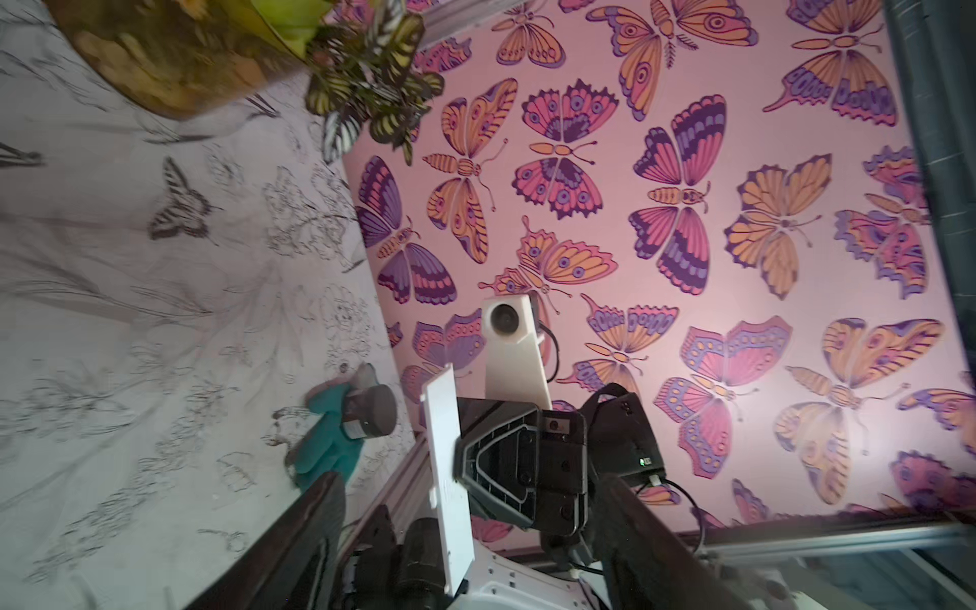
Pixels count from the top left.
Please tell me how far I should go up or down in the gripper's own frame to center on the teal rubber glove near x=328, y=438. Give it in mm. Down 255 millimetres
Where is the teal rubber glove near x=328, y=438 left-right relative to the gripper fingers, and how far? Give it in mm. Left 180 millimetres
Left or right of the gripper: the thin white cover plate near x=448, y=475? Left
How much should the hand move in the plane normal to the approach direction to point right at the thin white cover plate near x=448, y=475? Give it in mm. Left 11 millimetres / down 56 millimetres
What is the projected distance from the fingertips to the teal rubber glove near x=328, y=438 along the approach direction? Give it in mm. Around 251 millimetres
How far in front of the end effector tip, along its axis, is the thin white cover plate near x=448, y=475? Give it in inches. Around 1.9 inches
